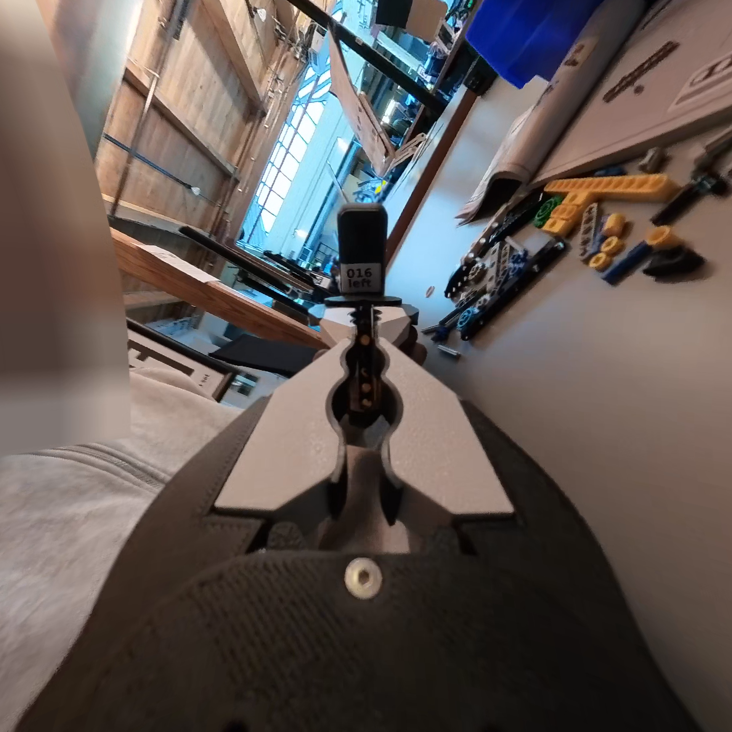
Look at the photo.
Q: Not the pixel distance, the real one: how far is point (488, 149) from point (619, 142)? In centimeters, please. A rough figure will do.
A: around 33 cm
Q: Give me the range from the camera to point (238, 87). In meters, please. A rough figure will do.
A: around 4.59 m
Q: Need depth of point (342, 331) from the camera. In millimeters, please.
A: around 188 mm
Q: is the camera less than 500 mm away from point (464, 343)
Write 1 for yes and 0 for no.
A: 1
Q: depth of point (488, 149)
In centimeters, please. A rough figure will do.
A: around 43 cm
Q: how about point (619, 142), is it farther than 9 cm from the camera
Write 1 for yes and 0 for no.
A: 1
